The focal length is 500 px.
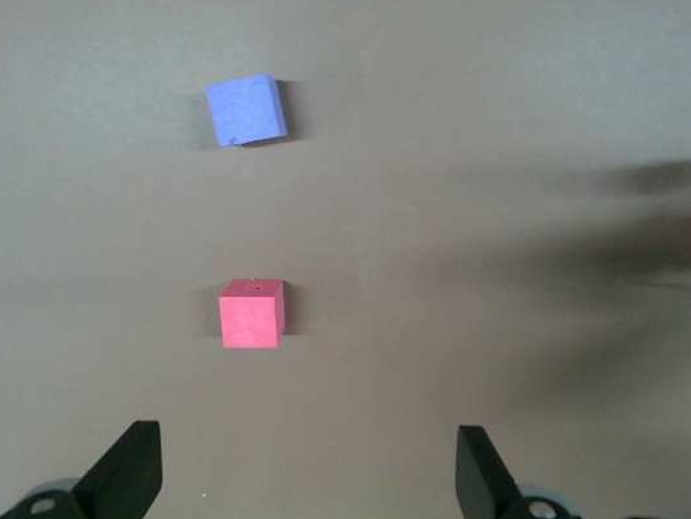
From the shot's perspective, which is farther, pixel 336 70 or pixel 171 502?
pixel 171 502

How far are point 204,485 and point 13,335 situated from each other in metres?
0.309

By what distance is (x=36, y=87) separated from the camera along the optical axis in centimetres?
53.5

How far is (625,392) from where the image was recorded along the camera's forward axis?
2.017ft

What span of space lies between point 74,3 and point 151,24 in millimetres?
81

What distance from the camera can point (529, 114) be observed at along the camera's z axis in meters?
0.534

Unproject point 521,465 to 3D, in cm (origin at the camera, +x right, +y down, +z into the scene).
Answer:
(22.7, 26.5, 64.4)

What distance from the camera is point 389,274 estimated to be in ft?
1.911

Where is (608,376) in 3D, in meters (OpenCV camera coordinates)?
(0.320, 0.143, 0.610)

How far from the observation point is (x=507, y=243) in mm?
570

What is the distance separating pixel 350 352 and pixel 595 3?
0.455 metres

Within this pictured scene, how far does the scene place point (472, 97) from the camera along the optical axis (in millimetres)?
530

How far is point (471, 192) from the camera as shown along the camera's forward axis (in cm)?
55.6

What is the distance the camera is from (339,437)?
0.639 metres

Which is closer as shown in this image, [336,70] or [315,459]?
[336,70]

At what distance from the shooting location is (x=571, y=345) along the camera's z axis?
1.969 feet

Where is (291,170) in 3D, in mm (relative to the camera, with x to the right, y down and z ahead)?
(-60, -98, 554)

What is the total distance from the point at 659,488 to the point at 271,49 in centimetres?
71.9

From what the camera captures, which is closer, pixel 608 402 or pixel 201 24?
pixel 201 24

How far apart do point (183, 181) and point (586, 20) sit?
0.455m

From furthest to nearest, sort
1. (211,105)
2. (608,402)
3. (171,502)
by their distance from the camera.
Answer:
(171,502)
(608,402)
(211,105)

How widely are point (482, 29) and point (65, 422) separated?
686mm

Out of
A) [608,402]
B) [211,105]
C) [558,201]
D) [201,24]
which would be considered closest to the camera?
[211,105]
